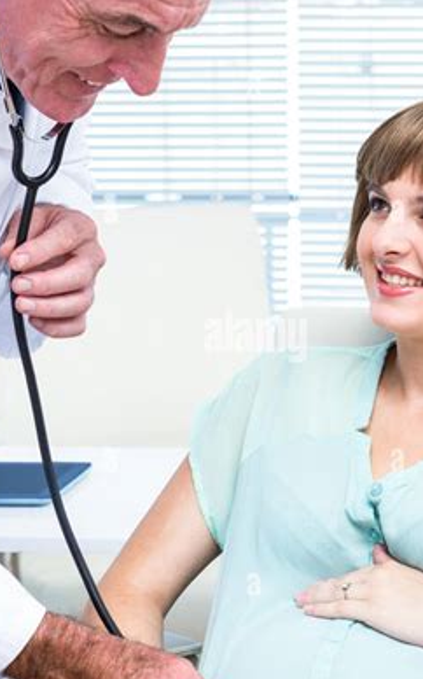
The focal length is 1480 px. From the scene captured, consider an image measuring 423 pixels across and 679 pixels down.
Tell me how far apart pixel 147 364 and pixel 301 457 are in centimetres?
136

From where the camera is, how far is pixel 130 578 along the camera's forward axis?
142 centimetres

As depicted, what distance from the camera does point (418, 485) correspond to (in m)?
1.33

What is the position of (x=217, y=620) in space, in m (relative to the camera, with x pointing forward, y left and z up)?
(1.39, -0.01, -0.26)

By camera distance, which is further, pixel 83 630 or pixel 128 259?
pixel 128 259

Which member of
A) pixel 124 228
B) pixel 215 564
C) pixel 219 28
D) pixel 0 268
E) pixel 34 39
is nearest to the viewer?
pixel 34 39

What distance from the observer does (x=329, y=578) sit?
53.3 inches

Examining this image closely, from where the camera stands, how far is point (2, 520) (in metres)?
1.81

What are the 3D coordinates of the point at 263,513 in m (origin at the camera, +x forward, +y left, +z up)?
(1.39, -0.05, -0.16)

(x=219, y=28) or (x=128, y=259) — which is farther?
(x=219, y=28)

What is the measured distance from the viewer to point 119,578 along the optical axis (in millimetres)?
1421

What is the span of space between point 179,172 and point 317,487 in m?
3.18

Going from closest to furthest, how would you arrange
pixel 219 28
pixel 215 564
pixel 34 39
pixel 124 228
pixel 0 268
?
1. pixel 34 39
2. pixel 0 268
3. pixel 215 564
4. pixel 124 228
5. pixel 219 28

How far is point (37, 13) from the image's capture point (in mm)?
1149

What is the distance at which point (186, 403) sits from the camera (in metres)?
2.71

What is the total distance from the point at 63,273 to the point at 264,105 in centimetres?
317

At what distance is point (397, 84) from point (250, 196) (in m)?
0.55

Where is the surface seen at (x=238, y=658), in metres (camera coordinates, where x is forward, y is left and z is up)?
(1.31, -0.02, -0.28)

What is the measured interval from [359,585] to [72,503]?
686 millimetres

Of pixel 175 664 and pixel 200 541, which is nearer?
pixel 175 664

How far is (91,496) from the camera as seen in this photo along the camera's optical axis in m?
1.93

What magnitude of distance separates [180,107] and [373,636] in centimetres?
333

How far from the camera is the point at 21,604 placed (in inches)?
46.4
